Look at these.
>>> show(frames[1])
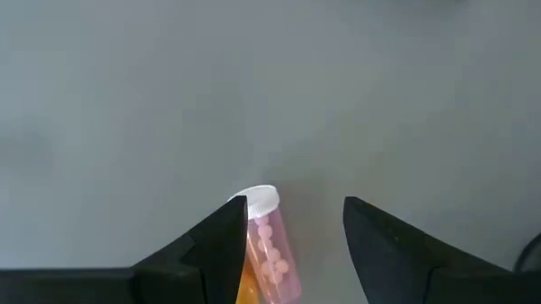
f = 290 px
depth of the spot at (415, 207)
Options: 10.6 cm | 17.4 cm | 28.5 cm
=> 17.4 cm
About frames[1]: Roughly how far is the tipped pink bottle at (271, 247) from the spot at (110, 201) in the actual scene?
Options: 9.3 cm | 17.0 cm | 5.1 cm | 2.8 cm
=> 9.3 cm
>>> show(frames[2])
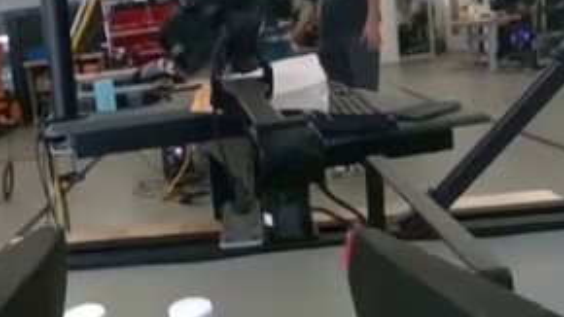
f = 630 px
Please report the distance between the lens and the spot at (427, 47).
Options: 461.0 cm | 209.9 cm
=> 461.0 cm
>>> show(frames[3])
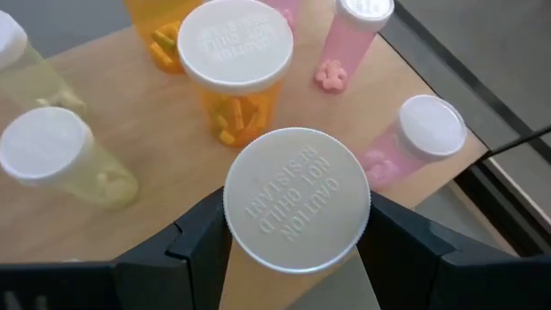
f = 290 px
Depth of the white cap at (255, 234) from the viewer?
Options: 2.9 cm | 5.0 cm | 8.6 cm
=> 8.6 cm
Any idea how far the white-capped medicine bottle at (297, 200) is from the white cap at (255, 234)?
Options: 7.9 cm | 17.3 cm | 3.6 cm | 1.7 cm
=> 1.7 cm
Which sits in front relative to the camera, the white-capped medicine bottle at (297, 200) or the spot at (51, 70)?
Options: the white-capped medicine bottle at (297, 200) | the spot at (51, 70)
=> the white-capped medicine bottle at (297, 200)
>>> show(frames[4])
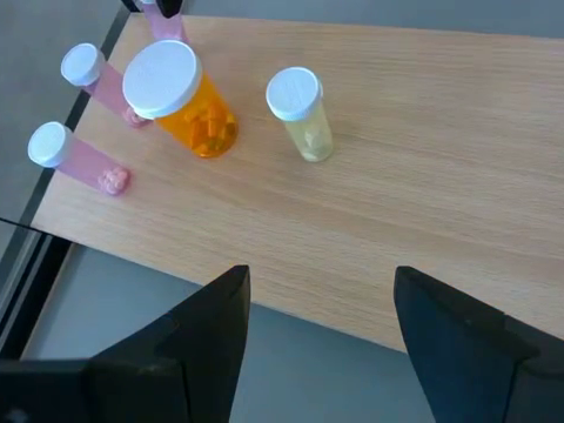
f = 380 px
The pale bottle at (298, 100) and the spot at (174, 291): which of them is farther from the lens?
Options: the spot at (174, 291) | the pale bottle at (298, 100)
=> the spot at (174, 291)
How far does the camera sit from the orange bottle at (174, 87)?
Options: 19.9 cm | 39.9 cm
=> 19.9 cm
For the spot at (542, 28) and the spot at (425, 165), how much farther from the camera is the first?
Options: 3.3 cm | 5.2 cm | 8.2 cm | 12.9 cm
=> 5.2 cm
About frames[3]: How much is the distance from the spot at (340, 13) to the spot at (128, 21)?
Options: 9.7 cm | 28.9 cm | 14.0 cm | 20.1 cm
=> 20.1 cm
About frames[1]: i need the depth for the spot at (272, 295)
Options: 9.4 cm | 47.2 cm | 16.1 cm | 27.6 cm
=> 16.1 cm
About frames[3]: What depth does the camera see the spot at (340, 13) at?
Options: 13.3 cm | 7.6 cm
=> 13.3 cm
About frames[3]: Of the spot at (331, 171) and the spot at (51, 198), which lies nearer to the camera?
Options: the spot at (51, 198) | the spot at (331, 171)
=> the spot at (331, 171)
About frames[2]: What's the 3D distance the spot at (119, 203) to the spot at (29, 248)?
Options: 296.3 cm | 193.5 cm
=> 296.3 cm
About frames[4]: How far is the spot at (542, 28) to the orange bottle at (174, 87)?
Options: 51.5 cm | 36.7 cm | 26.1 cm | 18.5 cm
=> 26.1 cm
